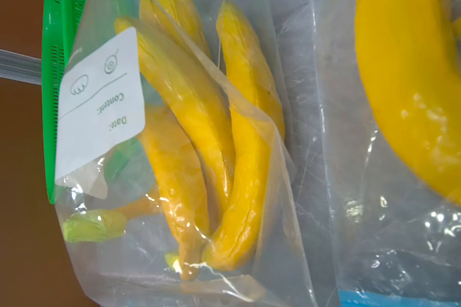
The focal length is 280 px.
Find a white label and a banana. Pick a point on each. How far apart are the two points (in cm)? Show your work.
White label: at (102, 103), depth ≈ 15.3 cm
Banana: at (174, 73), depth ≈ 16.2 cm
Difference in the image plane ≈ 4.2 cm
Depth difference = 16.2 − 15.3 = 0.9 cm
Distance = √(difference in the image plane² + depth difference²) = √(4.2² + 0.9²) = 4.3 cm
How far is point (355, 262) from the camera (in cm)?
15.4
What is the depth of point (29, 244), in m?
0.591
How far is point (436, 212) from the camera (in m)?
0.125
